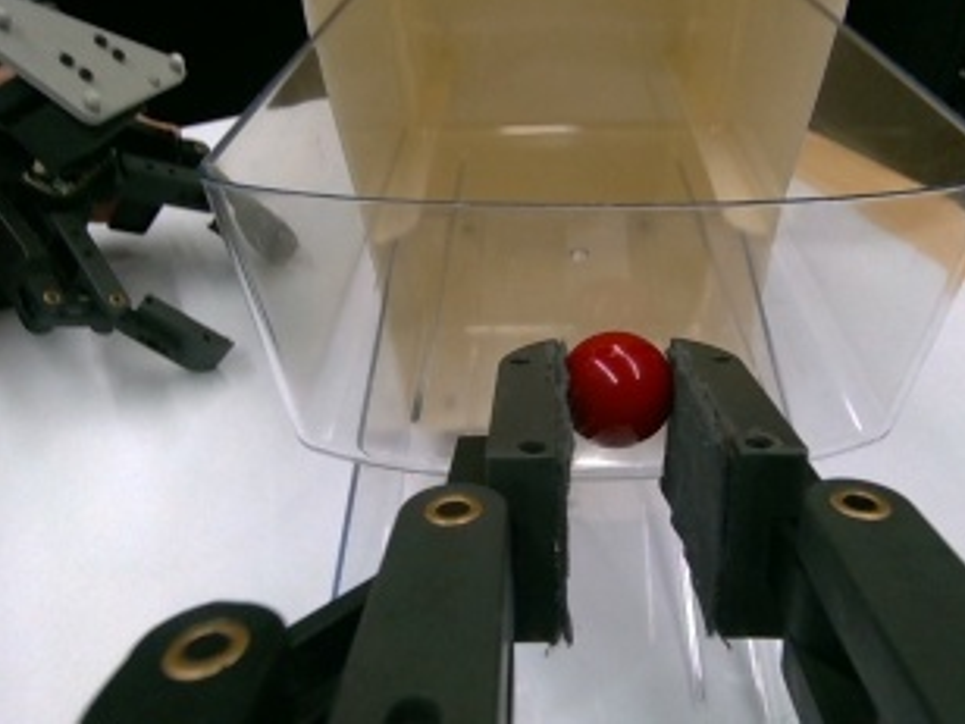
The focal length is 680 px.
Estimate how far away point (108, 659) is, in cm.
21.5
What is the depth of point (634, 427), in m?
0.10
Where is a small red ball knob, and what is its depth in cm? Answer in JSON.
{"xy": [615, 390], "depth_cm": 9.6}
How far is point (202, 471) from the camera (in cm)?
26.8
